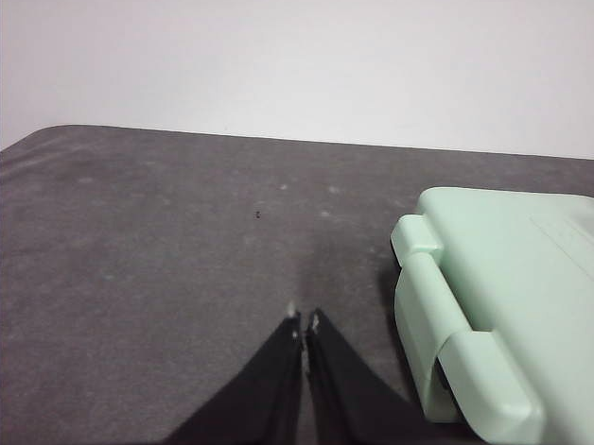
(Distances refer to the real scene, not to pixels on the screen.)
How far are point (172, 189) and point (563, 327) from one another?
423mm

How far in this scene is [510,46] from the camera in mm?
654

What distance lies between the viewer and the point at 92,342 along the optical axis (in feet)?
0.964

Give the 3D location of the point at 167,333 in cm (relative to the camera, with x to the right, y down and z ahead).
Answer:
(-9.1, 7.8, 30.5)

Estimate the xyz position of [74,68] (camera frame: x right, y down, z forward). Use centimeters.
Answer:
(-33.6, -23.3, 65.9)

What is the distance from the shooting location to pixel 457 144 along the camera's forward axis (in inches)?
28.62

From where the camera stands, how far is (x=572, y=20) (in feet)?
2.086

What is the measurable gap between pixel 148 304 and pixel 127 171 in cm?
27.5

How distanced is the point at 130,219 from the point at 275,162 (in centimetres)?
23.7

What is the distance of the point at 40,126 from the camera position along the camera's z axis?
2.298 feet

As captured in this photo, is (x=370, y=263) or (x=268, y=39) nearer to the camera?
(x=370, y=263)

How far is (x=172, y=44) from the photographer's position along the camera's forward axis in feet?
2.121

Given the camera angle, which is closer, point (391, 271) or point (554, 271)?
point (554, 271)

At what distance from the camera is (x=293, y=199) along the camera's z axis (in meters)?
0.508

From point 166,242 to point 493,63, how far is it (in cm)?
56.6

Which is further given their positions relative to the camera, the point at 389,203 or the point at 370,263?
the point at 389,203

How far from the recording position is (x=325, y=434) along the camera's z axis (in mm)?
96
